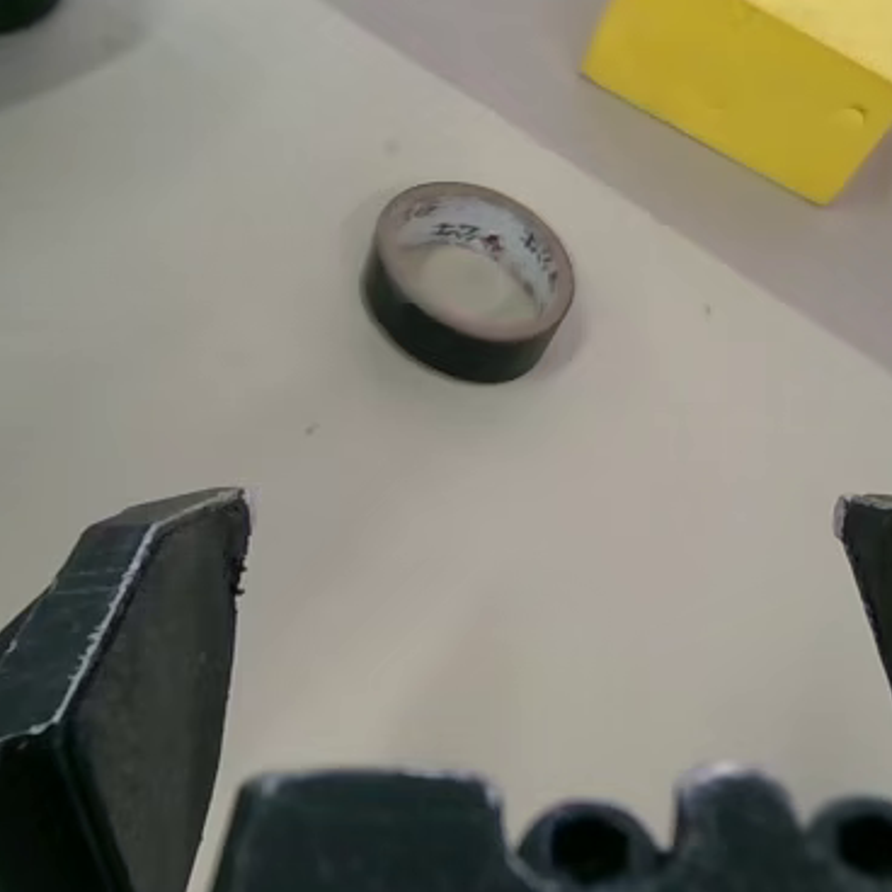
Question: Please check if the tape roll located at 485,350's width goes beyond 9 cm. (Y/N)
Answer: N

